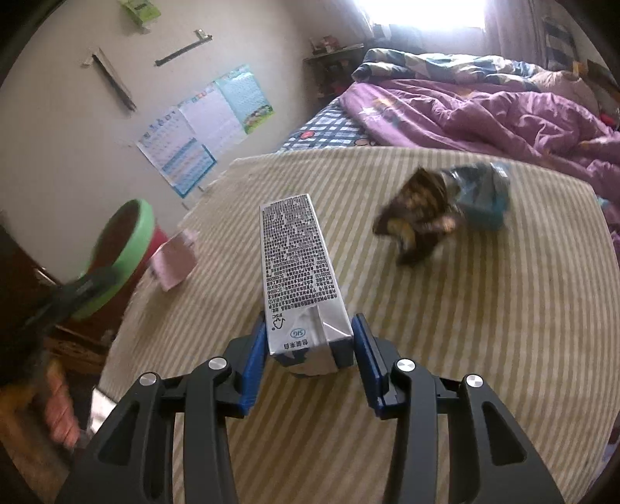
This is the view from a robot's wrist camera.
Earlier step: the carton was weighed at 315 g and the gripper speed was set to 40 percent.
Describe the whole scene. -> A gripper with blue-tipped black fingers is at a white carton covered in dark printed text, above a surface with a striped cover. Crumpled wrappers and a small pink item lie on the surface, and a green-rimmed container is at the left. Behind it are a bed with purple bedding, a bright window and a wall with papers stuck to it.
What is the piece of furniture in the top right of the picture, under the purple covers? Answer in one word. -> Bed
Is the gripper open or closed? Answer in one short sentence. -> The gripper is partly open, with its fingers around a carton.
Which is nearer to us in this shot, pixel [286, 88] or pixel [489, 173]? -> Pixel [489, 173].
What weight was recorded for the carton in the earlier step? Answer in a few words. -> 315 g
